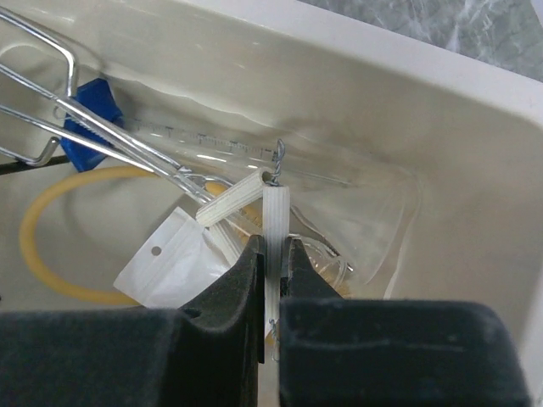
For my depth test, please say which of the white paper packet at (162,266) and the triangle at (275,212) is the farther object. The white paper packet lies farther out.
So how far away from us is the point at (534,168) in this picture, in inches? Close to 4.3 inches.
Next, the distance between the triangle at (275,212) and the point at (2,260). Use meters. I get 0.226 meters.
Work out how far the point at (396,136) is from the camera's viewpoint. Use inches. Around 6.1 inches.
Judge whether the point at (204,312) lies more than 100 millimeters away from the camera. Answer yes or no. No.
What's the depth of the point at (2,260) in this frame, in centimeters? It's roughly 26.3 centimeters from the lens.
